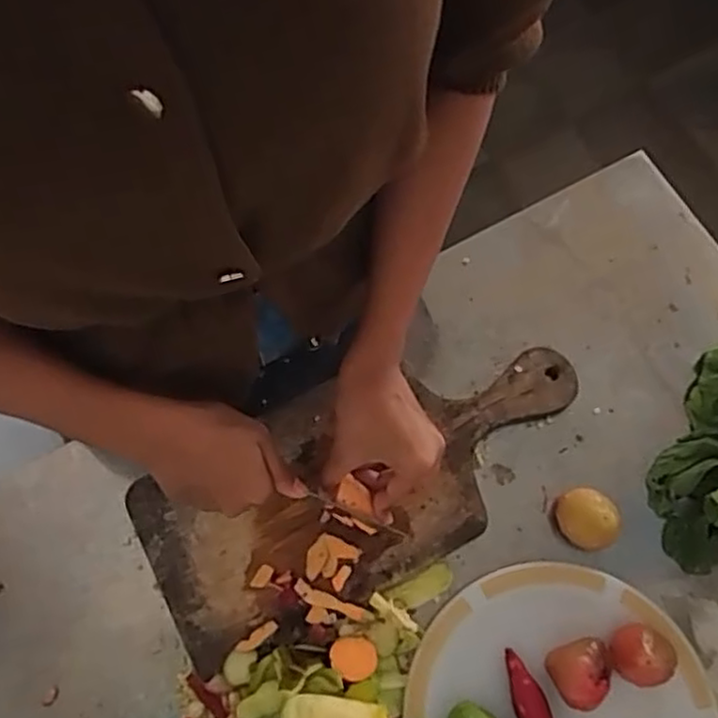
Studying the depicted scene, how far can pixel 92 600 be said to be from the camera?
55.4cm

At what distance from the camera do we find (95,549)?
56.5 centimetres

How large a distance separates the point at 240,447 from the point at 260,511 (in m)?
0.111

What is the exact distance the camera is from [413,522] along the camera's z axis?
21.88 inches

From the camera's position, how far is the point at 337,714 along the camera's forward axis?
489 mm

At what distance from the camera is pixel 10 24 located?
200mm

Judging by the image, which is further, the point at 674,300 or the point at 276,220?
the point at 674,300

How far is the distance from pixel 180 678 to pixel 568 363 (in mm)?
398

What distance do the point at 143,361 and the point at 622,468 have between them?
1.288 ft

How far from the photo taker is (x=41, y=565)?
56.4cm

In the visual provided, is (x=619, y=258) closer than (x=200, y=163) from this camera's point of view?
No

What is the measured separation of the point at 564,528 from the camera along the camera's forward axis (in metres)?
0.549

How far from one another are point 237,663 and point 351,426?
0.200 m

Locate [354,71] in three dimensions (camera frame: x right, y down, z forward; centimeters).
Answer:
(-0.1, -9.8, 23.9)

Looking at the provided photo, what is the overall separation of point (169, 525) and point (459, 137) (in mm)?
366

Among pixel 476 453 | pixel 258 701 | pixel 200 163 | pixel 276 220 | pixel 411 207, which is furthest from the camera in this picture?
pixel 476 453

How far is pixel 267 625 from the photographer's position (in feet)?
1.741

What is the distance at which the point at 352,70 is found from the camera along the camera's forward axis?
239 millimetres

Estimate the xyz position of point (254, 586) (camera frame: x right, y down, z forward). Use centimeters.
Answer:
(-8.1, 17.5, 54.1)

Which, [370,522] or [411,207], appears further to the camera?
[370,522]

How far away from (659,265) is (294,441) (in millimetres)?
361

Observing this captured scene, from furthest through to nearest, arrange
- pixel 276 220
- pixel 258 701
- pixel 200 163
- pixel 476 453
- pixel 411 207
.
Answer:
pixel 476 453, pixel 258 701, pixel 411 207, pixel 276 220, pixel 200 163

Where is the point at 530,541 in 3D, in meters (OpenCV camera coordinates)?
(0.139, 0.148, 0.568)
